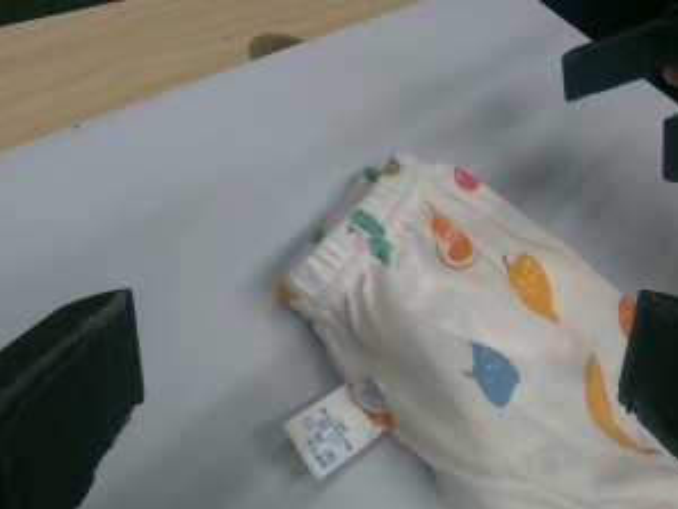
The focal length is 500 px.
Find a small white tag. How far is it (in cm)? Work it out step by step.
Position in the image: (329, 430)
Endpoints: (299, 454), (362, 408)
Size in the image = sqrt((362 - 299)^2 + (454 - 408)^2) = 78 px
Actual size ≈ 2.6 cm
Depth = focal length * actual size / size in the image = 500 * 2.6 / 78 = 16.7 cm
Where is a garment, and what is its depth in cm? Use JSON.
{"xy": [469, 318], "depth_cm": 18.9}
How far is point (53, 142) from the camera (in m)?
0.20
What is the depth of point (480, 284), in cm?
19.8
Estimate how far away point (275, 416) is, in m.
0.17
